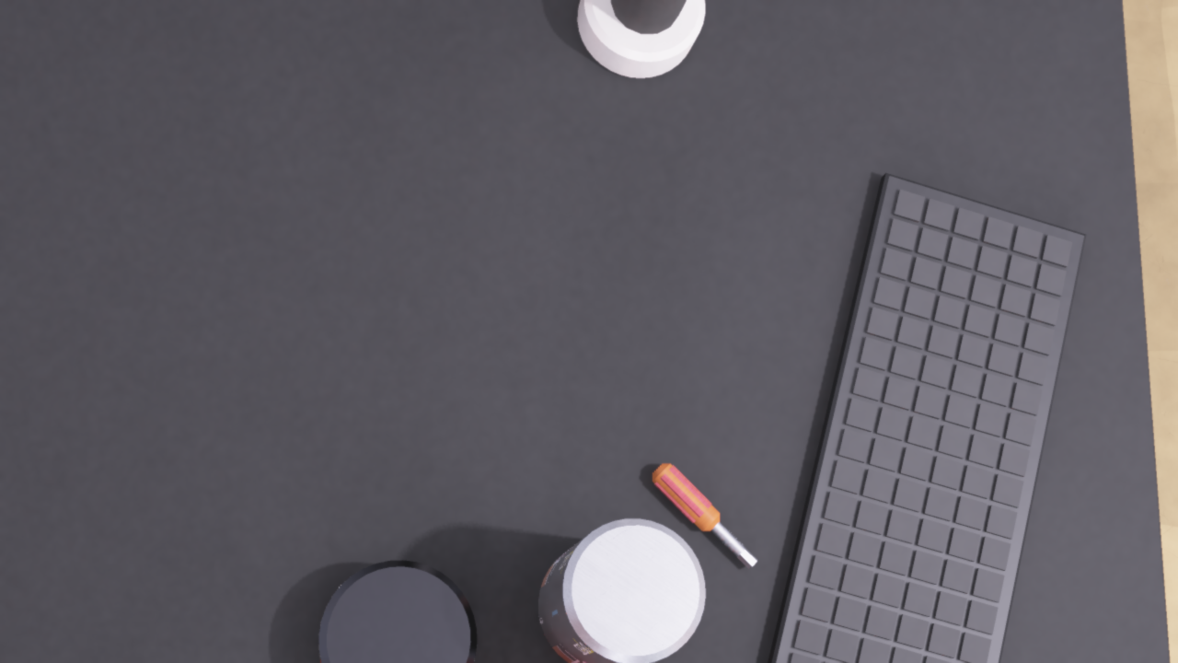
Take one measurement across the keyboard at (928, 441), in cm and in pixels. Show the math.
True size ≈ 13.2 cm
Endpoints: (825, 417), (1039, 467)
Size in pixels = √((1039 − 825)² + (467 − 417)²) = 220 px
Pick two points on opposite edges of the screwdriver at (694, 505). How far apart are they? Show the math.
True size ≈ 7.8 cm
Endpoints: (657, 468), (754, 565)
Size in pixels = √((754 − 657)² + (565 − 468)²) = 137 px
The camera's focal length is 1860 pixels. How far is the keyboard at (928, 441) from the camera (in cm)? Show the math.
Depth = focal length × true size ÷ size in pixels = 1860 × 13.2 ÷ 220 = 111.6 cm
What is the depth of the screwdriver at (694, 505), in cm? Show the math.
Depth = focal length × true size ÷ size in pixels = 1860 × 7.8 ÷ 137 = 105.9 cm
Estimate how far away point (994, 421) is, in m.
1.093
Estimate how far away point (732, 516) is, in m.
1.074
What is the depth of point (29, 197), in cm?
105.4
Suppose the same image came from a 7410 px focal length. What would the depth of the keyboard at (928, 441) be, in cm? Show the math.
Depth = focal length × true size ÷ size in pixels = 7410 × 13.2 ÷ 220 = 444.6 cm
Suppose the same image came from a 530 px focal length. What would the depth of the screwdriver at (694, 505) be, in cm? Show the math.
Depth = focal length × true size ÷ size in pixels = 530 × 7.8 ÷ 137 = 30.2 cm
